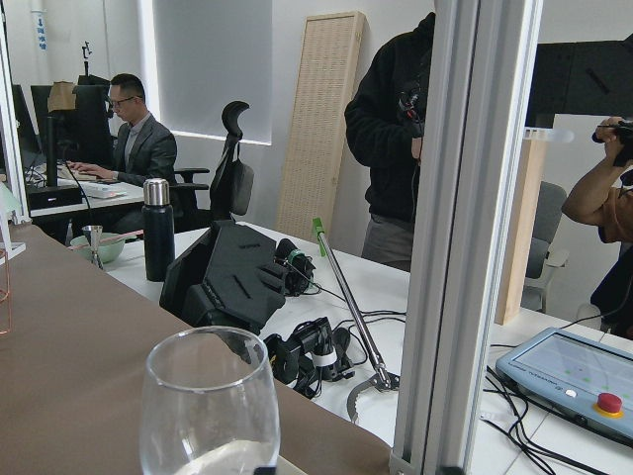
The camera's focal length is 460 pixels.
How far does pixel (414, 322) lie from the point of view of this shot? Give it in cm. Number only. 37.8
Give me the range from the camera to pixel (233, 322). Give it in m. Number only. 0.756
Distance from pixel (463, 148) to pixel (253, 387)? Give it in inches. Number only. 8.7
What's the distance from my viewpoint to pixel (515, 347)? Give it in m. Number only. 0.819
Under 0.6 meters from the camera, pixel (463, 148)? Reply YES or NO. YES
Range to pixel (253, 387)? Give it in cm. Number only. 23.2
